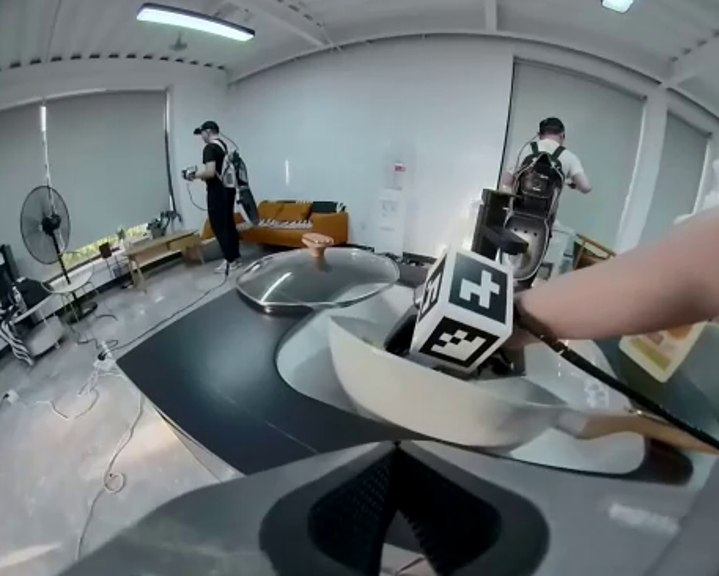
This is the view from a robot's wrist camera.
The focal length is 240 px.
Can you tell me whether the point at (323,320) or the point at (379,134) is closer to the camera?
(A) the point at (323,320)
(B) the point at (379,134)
(A)
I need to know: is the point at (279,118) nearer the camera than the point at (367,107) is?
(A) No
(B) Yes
(A)
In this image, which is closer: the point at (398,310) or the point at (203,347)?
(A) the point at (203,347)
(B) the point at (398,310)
(A)
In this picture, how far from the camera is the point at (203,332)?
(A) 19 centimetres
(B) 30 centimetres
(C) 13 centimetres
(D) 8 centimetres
(B)
